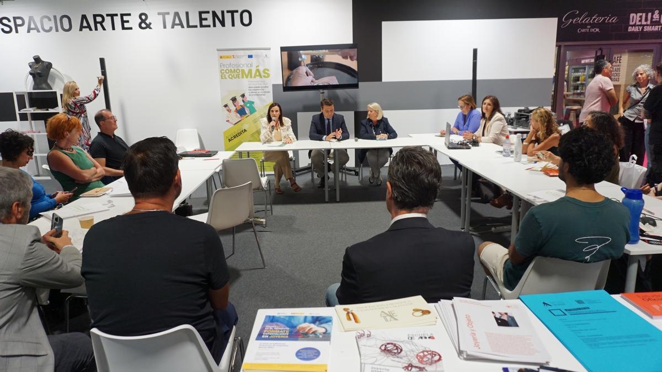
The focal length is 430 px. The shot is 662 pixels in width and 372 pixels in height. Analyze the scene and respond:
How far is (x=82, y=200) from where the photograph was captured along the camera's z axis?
2965 millimetres

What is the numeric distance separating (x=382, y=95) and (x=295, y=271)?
14.4 ft

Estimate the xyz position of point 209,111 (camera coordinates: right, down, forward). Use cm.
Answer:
(-197, -121, 689)

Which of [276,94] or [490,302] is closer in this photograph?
[490,302]

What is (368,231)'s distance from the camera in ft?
13.9

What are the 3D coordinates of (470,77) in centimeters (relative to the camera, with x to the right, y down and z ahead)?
(228, -177, 697)

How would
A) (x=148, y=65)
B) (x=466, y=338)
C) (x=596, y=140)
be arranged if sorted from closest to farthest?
(x=466, y=338)
(x=596, y=140)
(x=148, y=65)

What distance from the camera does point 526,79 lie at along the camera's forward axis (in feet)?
23.0

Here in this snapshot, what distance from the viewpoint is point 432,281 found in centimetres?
138

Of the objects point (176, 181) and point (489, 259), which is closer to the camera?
point (176, 181)

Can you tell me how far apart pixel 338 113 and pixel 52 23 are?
4.61 metres

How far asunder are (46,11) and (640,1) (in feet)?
30.5

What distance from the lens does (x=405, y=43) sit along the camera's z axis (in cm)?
680

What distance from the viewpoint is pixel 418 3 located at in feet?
22.0

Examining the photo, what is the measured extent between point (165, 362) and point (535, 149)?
3708 millimetres

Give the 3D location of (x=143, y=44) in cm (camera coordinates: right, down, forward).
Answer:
(-292, -220, 664)

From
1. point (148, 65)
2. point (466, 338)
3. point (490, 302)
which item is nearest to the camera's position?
point (466, 338)

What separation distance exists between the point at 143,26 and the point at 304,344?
6.75 m

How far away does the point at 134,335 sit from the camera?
4.43 feet

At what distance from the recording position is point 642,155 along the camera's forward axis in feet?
19.8

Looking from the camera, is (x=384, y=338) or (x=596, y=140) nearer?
(x=384, y=338)

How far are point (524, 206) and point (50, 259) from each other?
9.33ft

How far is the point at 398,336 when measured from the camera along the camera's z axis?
1190mm
